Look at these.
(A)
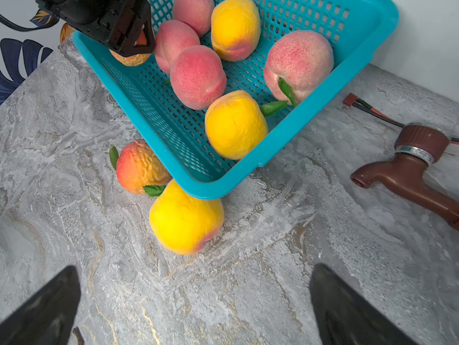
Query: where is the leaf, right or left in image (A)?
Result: Left.
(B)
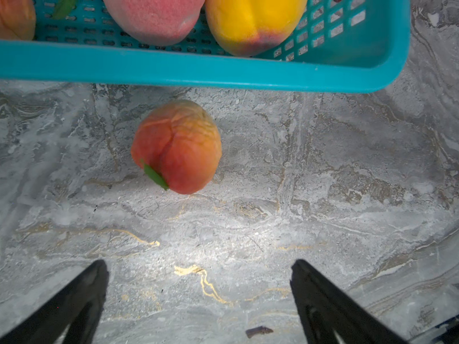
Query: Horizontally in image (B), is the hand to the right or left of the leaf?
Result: Right.
